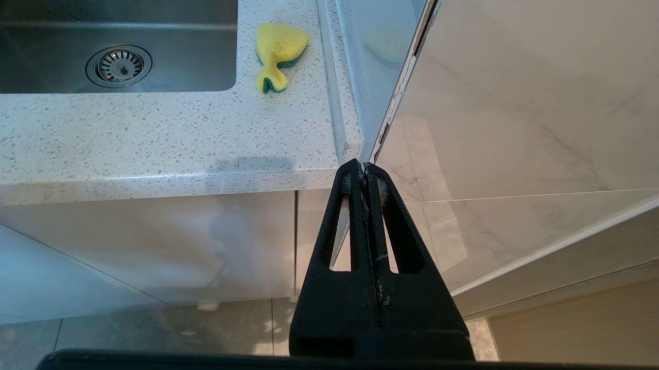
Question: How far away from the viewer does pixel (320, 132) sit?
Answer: 329 millimeters.

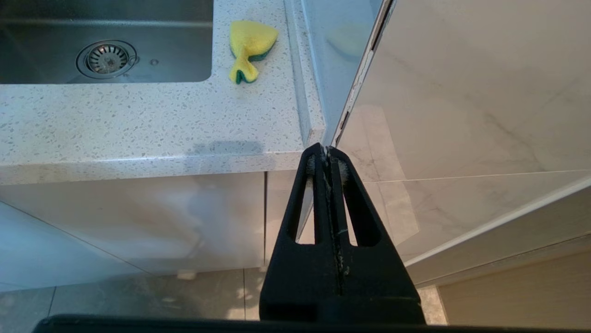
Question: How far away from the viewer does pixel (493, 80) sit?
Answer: 216 millimeters.

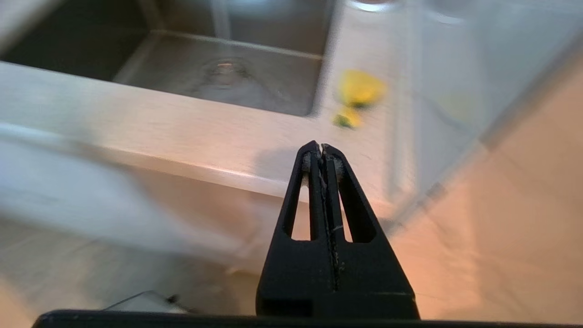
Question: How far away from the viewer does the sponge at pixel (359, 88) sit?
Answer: 391 millimeters.

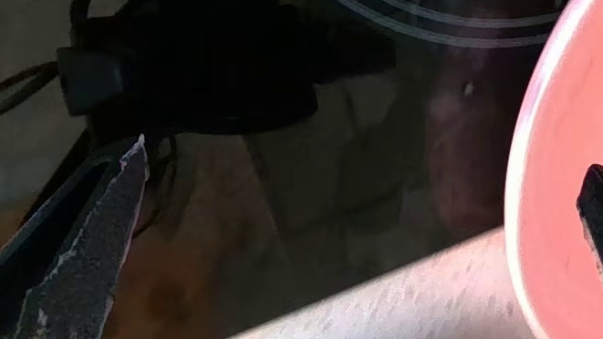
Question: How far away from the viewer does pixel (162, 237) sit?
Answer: 180 millimeters.

